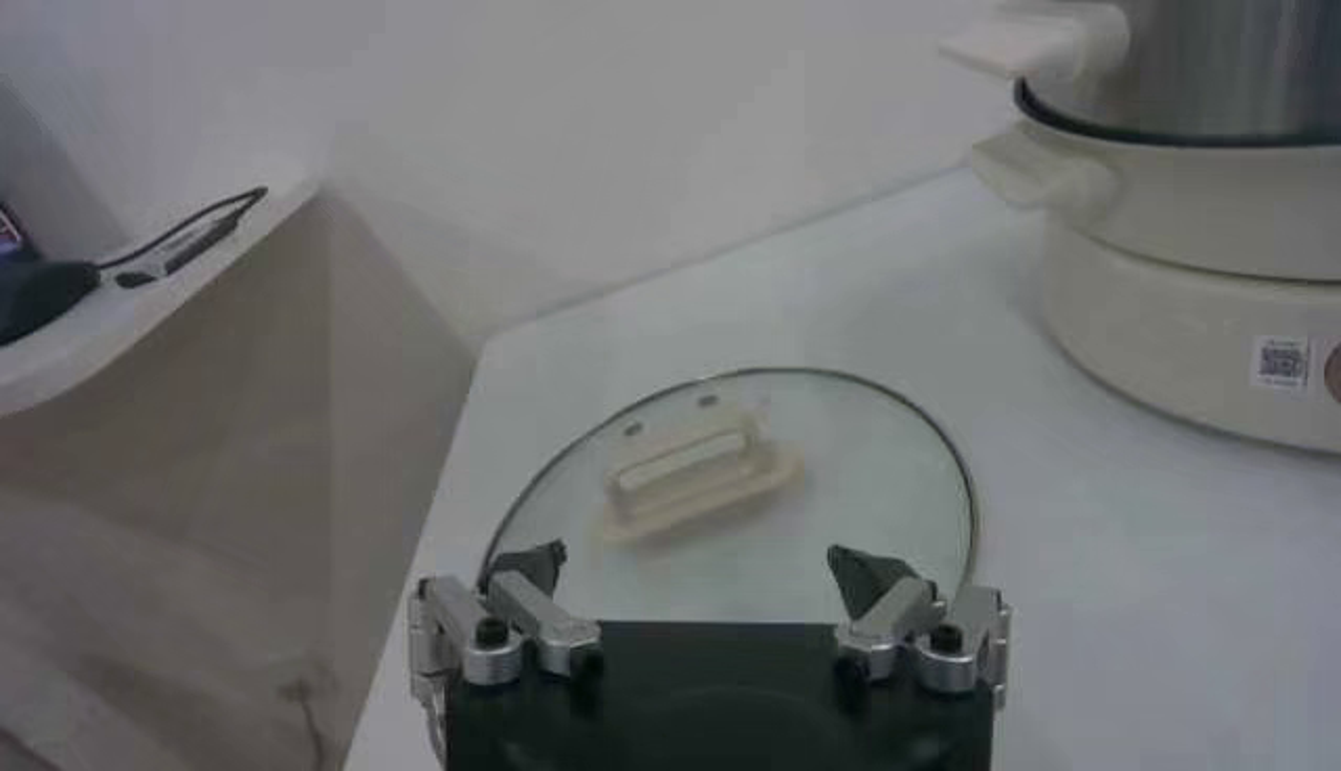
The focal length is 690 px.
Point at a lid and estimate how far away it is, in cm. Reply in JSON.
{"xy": [765, 464], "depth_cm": 36.5}
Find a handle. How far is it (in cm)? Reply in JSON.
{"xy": [1040, 177], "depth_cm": 30.9}
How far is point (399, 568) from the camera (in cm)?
88.8
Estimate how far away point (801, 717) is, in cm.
13.8
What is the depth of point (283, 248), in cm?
65.6
